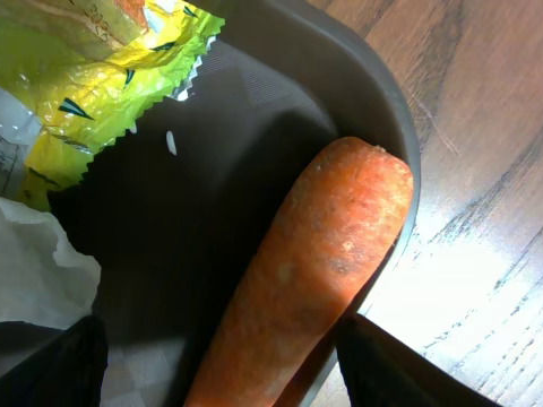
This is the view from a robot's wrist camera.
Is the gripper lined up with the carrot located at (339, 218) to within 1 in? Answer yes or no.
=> No
